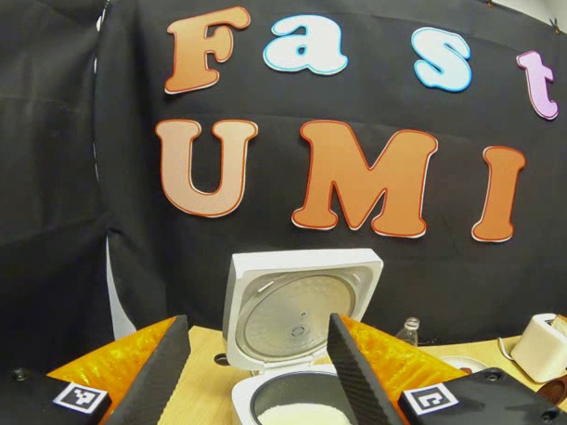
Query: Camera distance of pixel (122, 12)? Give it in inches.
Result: Around 29.3in.
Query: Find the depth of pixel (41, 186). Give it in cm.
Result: Around 59.7cm.
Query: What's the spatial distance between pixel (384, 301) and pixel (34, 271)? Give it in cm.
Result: Around 97.1cm.
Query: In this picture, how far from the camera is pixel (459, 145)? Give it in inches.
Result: Around 27.1in.
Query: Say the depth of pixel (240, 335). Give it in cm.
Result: Around 39.4cm.
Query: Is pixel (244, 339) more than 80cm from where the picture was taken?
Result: No.
